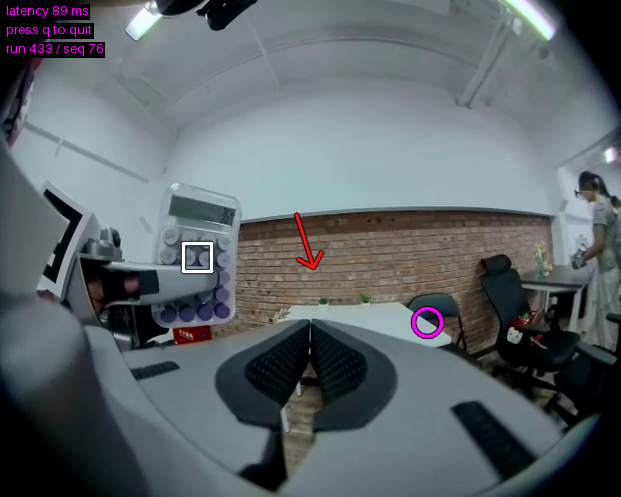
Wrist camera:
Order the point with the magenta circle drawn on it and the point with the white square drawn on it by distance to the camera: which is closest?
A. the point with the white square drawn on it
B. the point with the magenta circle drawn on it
A
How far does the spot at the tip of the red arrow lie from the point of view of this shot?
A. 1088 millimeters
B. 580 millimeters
A
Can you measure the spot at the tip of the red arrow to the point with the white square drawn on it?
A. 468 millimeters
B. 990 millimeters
B
